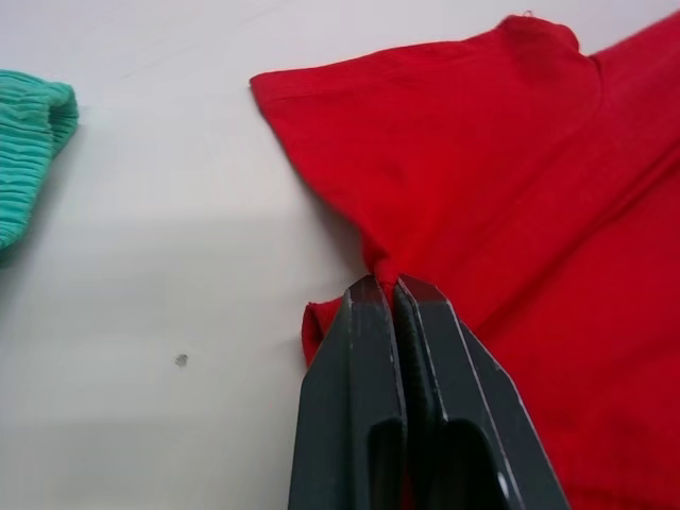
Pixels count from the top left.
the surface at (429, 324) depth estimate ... 6.9 cm
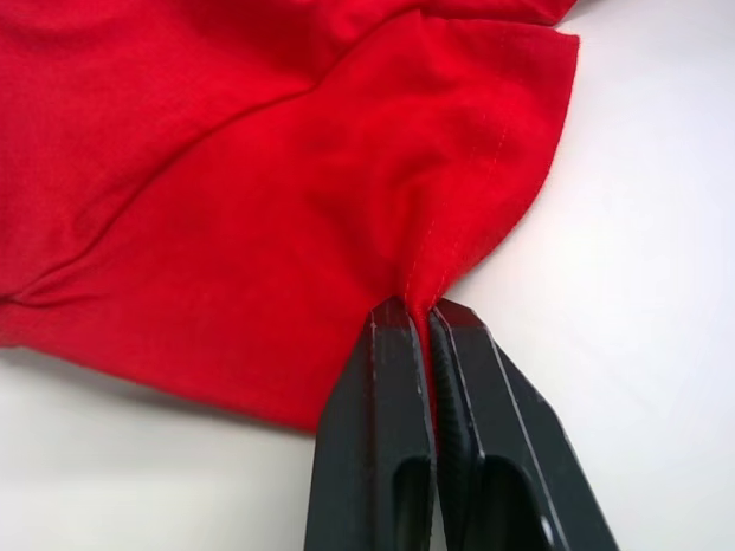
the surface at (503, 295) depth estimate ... 10.4 cm
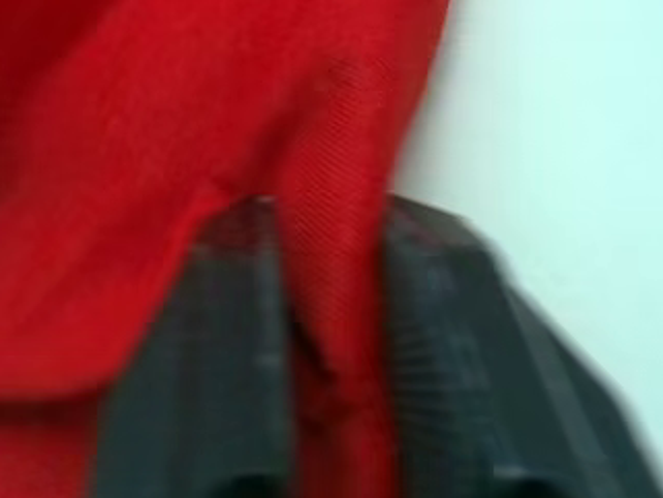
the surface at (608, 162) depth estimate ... 10.3 cm
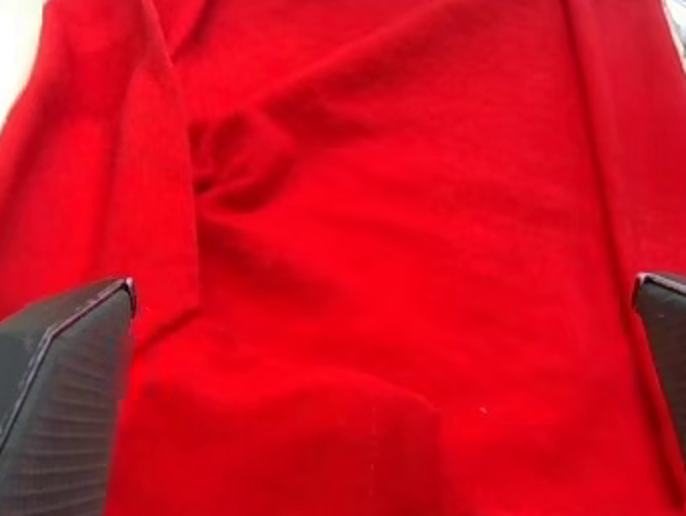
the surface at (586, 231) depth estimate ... 22.3 cm
